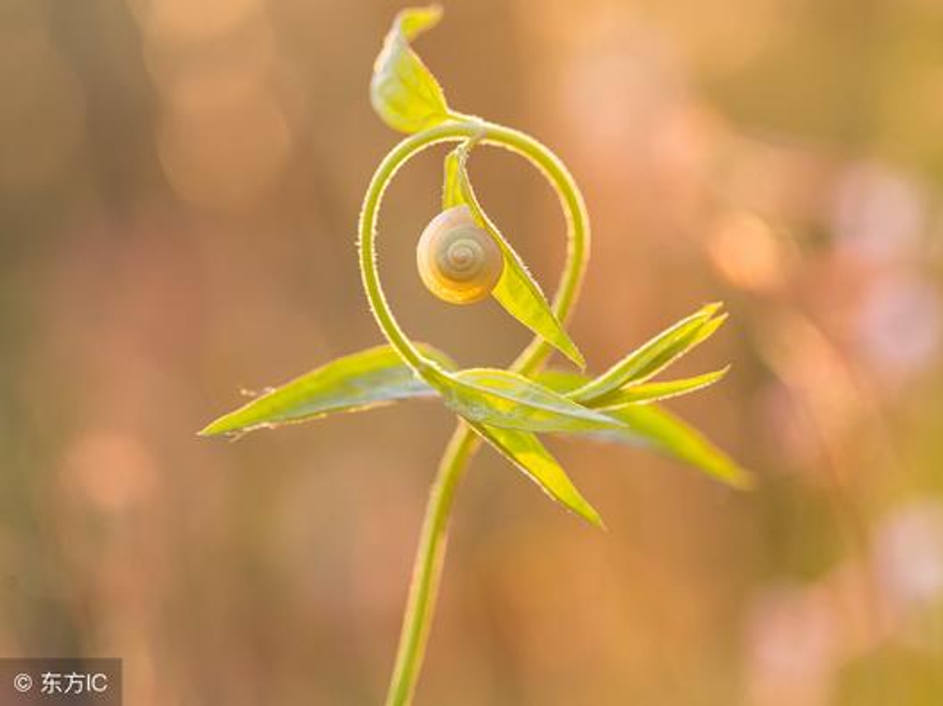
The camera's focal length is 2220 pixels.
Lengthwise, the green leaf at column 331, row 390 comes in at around 2.7 centimeters.
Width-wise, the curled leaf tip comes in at 0.6 centimeters.
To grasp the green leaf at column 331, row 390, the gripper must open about 0.5 centimeters.
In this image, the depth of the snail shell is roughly 21.1 centimeters.
